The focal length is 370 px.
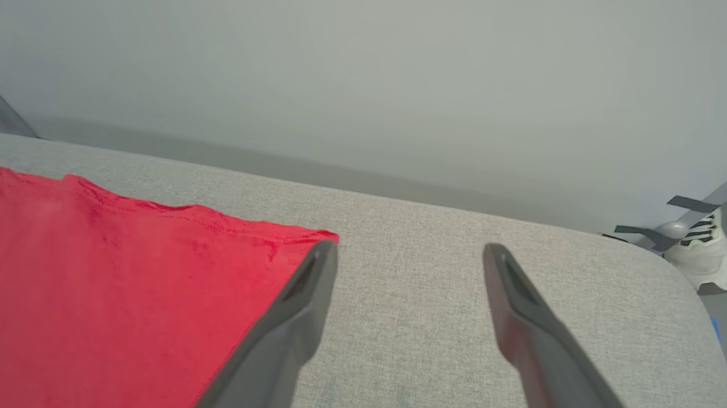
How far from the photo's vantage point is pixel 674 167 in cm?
42.5

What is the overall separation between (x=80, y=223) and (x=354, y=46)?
1.035ft

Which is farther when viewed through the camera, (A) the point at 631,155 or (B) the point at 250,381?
(A) the point at 631,155

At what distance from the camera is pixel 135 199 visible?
0.35 meters

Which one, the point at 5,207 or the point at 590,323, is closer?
the point at 590,323

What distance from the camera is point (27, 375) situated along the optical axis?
251 millimetres

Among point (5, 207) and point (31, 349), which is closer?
point (31, 349)

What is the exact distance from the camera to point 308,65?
45.8cm

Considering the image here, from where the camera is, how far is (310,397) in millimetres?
251

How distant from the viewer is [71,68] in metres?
0.58

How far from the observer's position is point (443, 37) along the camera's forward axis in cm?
38.2

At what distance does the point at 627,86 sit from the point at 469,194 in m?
0.26

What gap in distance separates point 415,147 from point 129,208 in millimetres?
341

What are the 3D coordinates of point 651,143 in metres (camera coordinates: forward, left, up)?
(0.410, -0.342, 0.073)

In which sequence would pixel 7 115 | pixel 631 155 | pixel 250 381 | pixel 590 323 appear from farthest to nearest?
pixel 7 115 → pixel 631 155 → pixel 590 323 → pixel 250 381

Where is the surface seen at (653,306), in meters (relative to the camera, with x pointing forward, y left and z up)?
(0.316, -0.271, -0.097)

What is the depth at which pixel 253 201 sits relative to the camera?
366 millimetres

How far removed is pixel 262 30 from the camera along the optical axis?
43.7cm

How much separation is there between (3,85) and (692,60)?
1.01 m

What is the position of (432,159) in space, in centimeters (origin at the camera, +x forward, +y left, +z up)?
(52.7, -9.8, 6.3)

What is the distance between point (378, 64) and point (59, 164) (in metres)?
0.34

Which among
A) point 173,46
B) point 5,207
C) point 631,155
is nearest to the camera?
point 5,207

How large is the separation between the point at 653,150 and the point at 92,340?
58.7 centimetres
